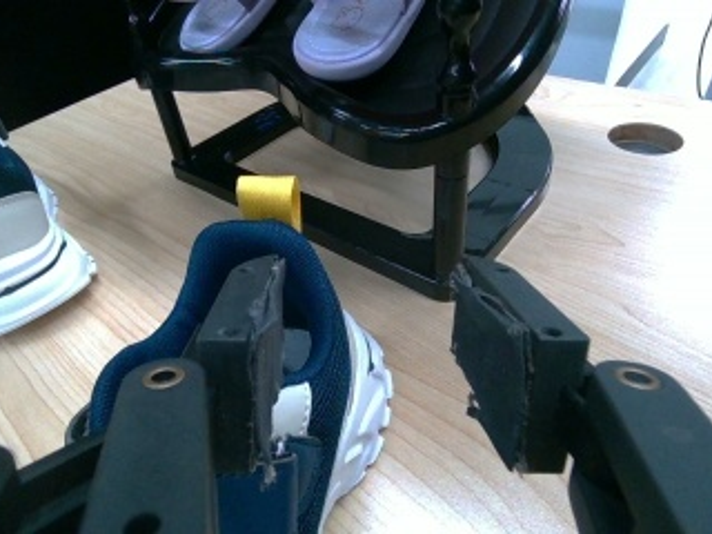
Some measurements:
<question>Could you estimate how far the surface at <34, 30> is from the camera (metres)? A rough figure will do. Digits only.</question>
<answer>0.58</answer>
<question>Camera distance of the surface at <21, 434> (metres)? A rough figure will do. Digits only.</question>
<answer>0.23</answer>
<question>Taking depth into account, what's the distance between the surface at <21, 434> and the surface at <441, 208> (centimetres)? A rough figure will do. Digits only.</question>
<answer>24</answer>
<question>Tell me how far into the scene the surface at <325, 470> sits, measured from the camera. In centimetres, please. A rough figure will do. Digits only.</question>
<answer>15</answer>
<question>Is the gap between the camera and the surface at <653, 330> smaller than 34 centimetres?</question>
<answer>yes</answer>
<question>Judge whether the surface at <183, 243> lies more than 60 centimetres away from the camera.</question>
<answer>no</answer>
